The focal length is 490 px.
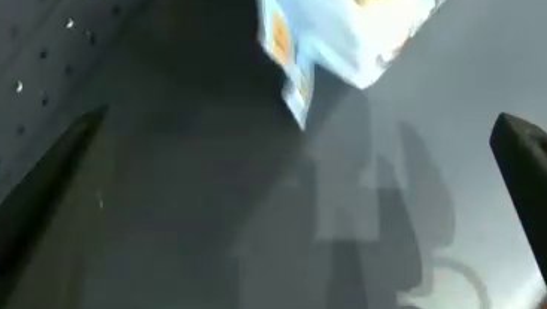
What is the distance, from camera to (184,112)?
31.5 cm

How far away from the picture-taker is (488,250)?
0.238 m

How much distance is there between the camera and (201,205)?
29.5 cm

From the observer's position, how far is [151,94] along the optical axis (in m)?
0.326

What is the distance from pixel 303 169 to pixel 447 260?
0.088 metres

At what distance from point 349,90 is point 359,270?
0.327ft

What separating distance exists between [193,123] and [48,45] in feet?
0.343

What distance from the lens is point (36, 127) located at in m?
0.337

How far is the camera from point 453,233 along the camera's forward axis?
0.244 meters

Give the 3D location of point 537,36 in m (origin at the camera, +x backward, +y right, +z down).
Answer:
(-0.255, 0.134, -0.060)

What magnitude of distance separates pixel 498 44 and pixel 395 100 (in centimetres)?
6.0

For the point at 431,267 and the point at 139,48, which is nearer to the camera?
the point at 431,267

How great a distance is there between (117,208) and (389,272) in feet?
0.565

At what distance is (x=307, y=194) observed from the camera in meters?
0.275

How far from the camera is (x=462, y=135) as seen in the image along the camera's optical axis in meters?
0.255

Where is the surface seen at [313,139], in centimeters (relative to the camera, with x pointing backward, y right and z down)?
(-28.1, 2.1, -0.9)

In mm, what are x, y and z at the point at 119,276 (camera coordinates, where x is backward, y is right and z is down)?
(-300, -94, 74)

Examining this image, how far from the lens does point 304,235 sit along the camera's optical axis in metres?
0.269

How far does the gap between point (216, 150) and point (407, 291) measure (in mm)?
134
